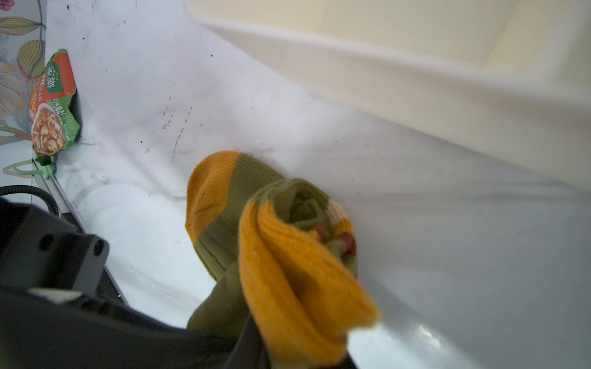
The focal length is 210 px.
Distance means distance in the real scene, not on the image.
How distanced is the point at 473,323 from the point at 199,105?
18.5 centimetres

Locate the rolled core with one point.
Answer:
(299,204)

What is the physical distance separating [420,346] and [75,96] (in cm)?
42.8

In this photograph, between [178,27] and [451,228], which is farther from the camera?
[178,27]

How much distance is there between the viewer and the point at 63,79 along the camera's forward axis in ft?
0.905

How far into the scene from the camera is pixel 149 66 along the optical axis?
18.3 cm

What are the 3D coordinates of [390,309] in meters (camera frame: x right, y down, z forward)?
(0.048, 0.059, 0.097)

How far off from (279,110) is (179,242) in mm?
138

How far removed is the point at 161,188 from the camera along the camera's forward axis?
0.607 feet

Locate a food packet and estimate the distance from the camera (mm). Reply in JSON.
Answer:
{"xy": [52, 105], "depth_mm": 279}

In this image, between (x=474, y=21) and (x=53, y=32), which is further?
(x=53, y=32)

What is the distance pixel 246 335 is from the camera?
0.197 feet

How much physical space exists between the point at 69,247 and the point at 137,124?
5.34 inches

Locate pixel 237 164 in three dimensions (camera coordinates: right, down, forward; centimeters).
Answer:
(-3.1, -0.6, 12.8)

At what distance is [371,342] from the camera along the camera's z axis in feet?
0.336

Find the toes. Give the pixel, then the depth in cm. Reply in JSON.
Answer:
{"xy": [297, 287], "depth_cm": 5.8}

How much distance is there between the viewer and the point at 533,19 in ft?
0.212

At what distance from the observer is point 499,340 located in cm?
7.8

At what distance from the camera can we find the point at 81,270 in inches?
3.79

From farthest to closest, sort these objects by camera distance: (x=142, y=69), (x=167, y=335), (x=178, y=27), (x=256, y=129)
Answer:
(x=142, y=69) > (x=178, y=27) > (x=256, y=129) > (x=167, y=335)
